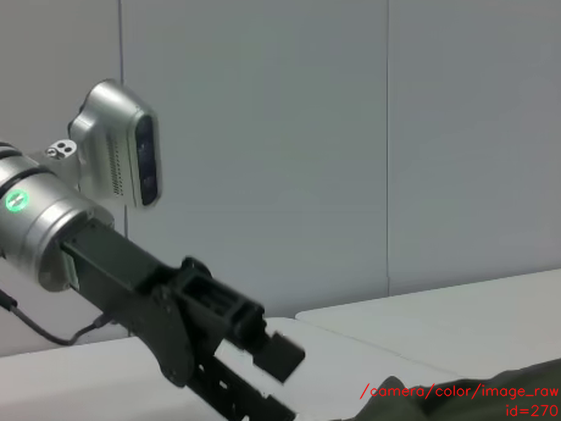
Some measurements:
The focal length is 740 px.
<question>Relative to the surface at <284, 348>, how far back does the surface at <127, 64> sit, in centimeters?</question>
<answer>38.4 centimetres</answer>
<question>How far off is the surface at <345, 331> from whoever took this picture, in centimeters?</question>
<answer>87.2 centimetres</answer>
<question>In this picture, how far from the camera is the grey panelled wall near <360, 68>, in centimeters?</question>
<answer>101.2 centimetres</answer>
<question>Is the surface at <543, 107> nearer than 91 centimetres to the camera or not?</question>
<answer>no</answer>
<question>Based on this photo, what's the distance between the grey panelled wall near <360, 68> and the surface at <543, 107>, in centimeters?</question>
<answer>37.6 centimetres</answer>
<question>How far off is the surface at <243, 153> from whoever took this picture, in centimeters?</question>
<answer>92.6 centimetres</answer>
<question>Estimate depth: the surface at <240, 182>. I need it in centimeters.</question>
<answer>92.8 centimetres</answer>
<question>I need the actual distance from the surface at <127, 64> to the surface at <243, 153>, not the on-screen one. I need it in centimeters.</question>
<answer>18.3 centimetres</answer>
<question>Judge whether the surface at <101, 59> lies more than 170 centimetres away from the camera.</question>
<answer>no</answer>
